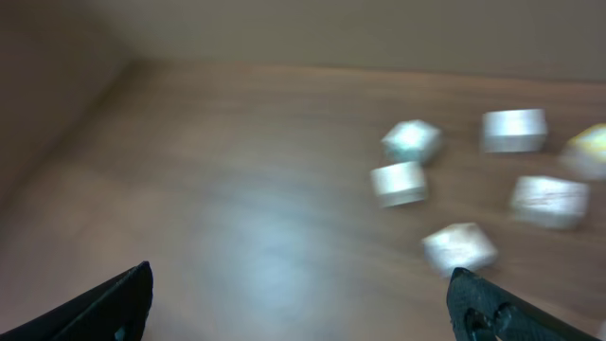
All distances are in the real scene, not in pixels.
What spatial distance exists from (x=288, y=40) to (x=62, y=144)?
1.645 feet

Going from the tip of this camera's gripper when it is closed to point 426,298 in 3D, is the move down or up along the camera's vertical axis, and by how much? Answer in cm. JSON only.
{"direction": "down", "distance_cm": 7.4}

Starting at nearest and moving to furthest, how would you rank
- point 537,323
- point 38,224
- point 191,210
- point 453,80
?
point 537,323 < point 453,80 < point 191,210 < point 38,224

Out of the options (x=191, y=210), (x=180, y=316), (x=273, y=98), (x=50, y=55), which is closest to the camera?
(x=180, y=316)

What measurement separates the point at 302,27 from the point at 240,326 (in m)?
0.368

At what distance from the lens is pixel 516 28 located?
11.55 inches

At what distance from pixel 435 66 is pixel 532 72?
0.324 ft

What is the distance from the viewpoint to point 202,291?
333mm

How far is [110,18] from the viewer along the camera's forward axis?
60.5 centimetres

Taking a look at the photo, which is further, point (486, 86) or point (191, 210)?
point (191, 210)

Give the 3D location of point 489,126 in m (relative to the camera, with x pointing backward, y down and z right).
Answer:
(-0.292, -0.042, 0.181)

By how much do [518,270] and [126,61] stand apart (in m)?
0.806

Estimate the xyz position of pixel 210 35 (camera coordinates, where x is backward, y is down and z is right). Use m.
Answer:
(-0.513, -0.226, -0.150)

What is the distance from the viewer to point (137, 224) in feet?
1.371

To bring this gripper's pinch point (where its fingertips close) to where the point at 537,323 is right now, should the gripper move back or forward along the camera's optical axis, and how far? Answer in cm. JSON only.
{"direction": "back", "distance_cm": 3.3}

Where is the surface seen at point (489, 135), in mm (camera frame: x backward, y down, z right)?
(-289, -32, 179)

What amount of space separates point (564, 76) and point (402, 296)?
0.916ft

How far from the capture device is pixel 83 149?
0.570 metres

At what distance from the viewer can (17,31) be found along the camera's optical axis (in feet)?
1.776

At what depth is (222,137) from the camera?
45.2cm

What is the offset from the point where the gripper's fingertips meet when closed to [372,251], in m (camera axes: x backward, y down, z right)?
(-0.199, 0.043, 0.070)

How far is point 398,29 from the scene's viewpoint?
0.351 m

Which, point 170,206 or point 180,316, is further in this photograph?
point 170,206

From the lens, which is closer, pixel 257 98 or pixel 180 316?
pixel 180 316

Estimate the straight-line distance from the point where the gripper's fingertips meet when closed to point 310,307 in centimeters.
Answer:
21.3

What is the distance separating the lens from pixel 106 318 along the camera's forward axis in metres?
0.074

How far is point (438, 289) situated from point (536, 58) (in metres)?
0.253
